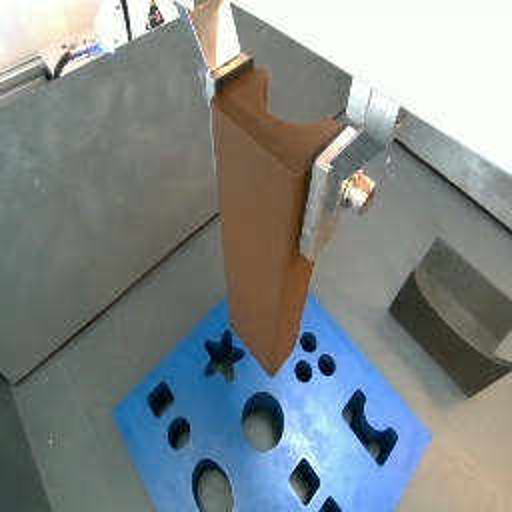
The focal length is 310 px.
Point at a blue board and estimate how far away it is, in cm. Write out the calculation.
Location: (399, 473)
Opposite edges: (119, 404), (405, 404)
Apparent span = 405 - 119 = 286 px
Physical span ≈ 29.2 cm
Depth = focal length · physical span / apparent span = 310 · 29.2 / 286 = 31.7 cm
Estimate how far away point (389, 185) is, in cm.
52.4
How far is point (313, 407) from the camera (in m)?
0.32
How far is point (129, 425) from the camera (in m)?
0.31
